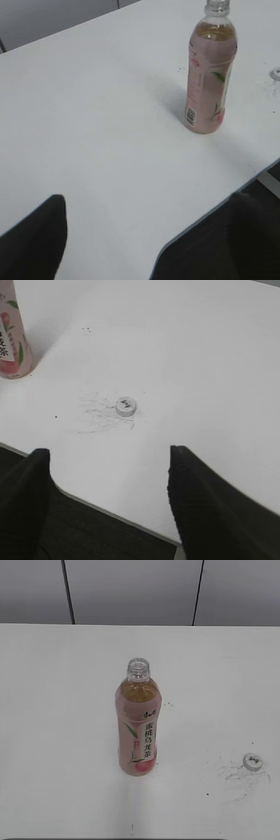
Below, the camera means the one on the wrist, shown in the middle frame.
will need to grip the cap at pixel x=126, y=406, how wide is it
Roughly is fine. Spell it out.
Three centimetres

Work out how far the cap at pixel x=126, y=406 is from the camera's viewpoint. Roughly is fine. Spell it out.
Forty-one centimetres

